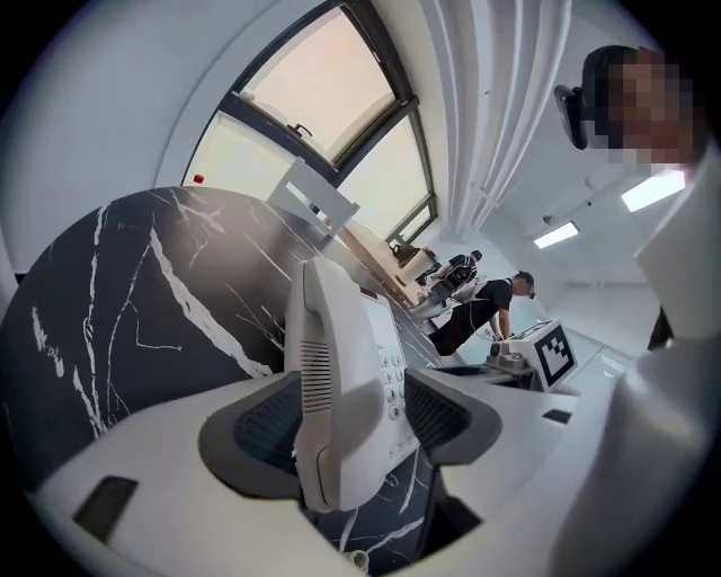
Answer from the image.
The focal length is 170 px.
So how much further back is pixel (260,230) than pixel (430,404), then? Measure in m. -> 0.22
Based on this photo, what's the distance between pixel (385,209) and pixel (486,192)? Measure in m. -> 1.23
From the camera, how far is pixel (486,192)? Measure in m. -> 1.53
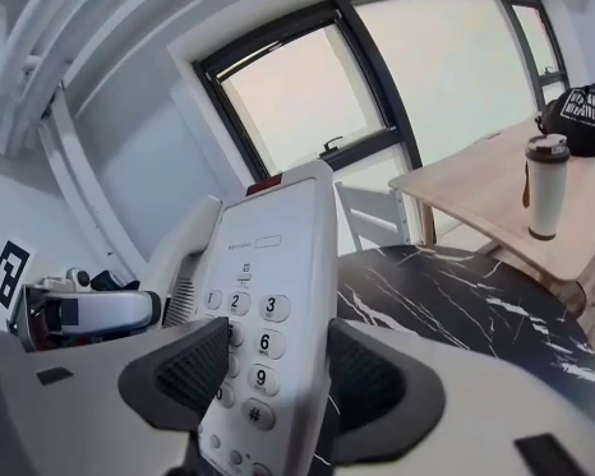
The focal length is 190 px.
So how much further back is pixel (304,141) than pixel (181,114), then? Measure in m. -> 0.40
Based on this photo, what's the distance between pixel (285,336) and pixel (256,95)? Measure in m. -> 1.26
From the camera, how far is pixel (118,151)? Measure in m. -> 0.72
